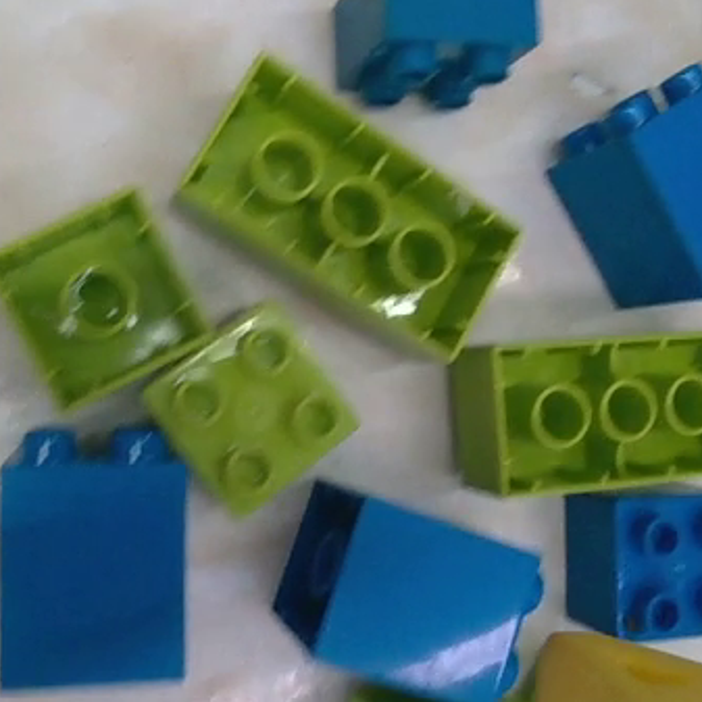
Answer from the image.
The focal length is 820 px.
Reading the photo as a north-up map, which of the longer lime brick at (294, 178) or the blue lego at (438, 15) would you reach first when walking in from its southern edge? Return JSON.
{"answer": "the longer lime brick"}
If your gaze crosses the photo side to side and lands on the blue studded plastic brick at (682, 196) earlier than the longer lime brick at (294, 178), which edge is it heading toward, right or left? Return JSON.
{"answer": "left"}
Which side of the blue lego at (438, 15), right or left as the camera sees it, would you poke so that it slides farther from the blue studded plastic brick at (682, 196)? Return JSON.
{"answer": "right"}
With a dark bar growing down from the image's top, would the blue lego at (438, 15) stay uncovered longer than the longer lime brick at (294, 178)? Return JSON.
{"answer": "no"}
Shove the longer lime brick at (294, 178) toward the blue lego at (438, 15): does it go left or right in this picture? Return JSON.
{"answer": "right"}
